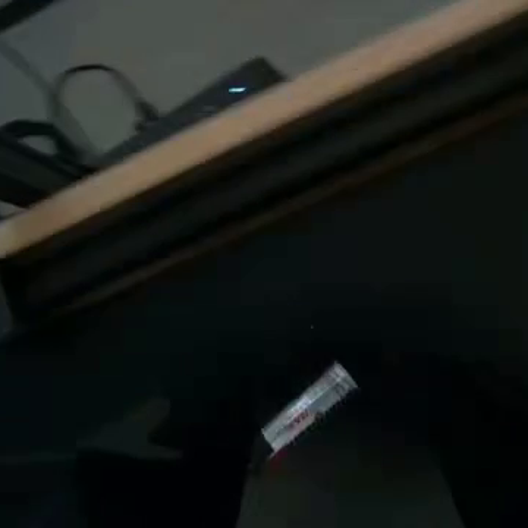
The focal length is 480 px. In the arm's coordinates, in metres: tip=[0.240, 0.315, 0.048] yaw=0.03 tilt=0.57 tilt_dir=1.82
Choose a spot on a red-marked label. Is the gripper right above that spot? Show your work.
Red-marked label: at (310, 407)
Spot straight below the gripper: (342, 355)
Offset right in the image ≈ -0.012 m
Offset up in the image ≈ -0.017 m
Image right, in the arm's axes = (cos(yaw), sin(yaw)) = (cos(0.03), sin(0.03)) = (1.000, 0.030)
Image up, in the arm's axes = (-sin(yaw), cos(yaw)) = (-0.030, 1.000)
Move = offset right * image right + offset up * image up = -0.012 * (1.000, 0.030) + (-0.017) * (-0.030, 1.000) = (-0.011, -0.017) m
Target = tip + move = (0.240, 0.315) + (-0.011, -0.017) = (0.229, 0.298) m
Length of the move = sqrt((-0.011)^2 + (-0.017)^2) = 0.02025 m
Lined up (within 0.02 m)? 0.02025 >= 0.02, so no
